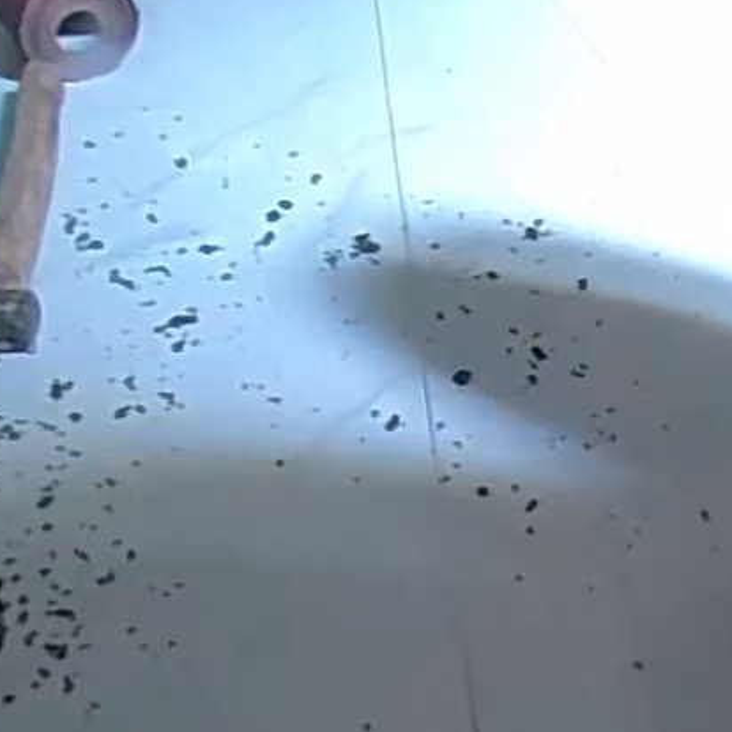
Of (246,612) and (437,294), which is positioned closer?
(246,612)

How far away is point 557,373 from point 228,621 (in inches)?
9.29

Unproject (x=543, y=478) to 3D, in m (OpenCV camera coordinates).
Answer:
(0.094, 0.059, 0.558)

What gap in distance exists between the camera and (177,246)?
2.319 ft

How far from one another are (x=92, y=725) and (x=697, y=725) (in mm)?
258

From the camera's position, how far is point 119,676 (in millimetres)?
488

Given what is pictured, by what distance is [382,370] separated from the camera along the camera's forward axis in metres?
0.616

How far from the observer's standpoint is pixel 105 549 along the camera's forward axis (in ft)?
1.767

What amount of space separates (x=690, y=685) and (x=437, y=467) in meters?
0.169

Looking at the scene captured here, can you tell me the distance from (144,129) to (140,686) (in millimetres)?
468

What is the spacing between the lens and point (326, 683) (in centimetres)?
47.8

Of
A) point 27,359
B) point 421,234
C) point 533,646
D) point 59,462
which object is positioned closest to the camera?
point 533,646

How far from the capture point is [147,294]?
2.213ft

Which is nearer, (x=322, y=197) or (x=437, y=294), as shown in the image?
(x=437, y=294)

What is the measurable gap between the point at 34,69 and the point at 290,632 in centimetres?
50.6

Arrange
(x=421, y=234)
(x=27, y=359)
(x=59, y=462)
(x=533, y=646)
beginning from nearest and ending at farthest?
(x=533, y=646), (x=59, y=462), (x=27, y=359), (x=421, y=234)

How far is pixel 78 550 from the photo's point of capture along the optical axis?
21.21 inches

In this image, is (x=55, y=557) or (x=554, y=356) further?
(x=554, y=356)

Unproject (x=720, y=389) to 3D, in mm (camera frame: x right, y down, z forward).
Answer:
(206, 14, 599)

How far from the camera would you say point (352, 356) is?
62.9cm

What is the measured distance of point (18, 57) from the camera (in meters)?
0.851

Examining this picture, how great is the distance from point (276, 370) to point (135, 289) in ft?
0.398

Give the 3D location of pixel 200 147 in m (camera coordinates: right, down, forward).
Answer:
(-0.122, -0.164, 0.799)
